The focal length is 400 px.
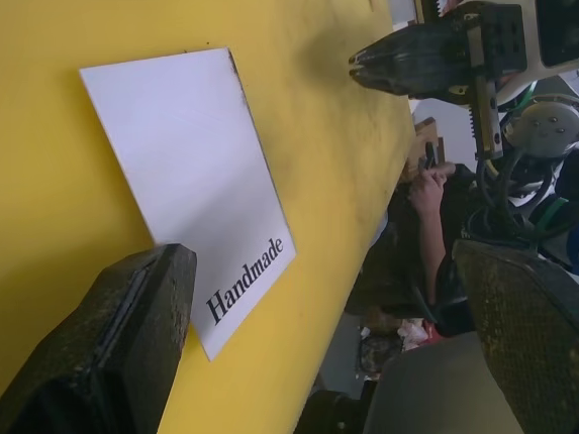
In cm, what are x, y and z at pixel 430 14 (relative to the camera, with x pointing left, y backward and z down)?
(-7.8, -21.9, -11.2)

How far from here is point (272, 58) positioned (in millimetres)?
187

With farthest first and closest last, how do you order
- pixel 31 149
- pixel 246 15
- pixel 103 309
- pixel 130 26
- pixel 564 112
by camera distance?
1. pixel 564 112
2. pixel 246 15
3. pixel 130 26
4. pixel 31 149
5. pixel 103 309

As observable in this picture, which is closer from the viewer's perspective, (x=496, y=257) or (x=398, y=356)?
(x=496, y=257)

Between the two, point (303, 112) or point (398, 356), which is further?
point (398, 356)

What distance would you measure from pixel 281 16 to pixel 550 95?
0.198 meters

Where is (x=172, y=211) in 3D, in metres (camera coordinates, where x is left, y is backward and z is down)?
(0.031, -0.105, -0.002)

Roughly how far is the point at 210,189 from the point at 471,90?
162 millimetres

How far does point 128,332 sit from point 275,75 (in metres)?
0.154

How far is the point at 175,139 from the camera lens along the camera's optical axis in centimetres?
10.9

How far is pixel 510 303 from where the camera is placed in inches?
3.05

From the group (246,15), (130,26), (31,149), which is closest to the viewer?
(31,149)

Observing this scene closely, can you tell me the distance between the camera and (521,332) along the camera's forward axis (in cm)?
7.4

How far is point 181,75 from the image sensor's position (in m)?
0.115

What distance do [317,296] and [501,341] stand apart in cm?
13.1

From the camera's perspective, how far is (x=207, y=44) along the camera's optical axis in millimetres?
142

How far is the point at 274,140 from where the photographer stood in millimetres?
181

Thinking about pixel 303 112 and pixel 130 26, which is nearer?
pixel 130 26

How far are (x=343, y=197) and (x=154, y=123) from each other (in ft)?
0.537

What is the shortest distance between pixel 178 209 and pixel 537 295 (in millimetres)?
84

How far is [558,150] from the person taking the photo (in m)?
0.291

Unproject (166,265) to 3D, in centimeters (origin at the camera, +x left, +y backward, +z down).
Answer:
(2.4, -7.8, 1.0)

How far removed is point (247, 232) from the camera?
0.441ft
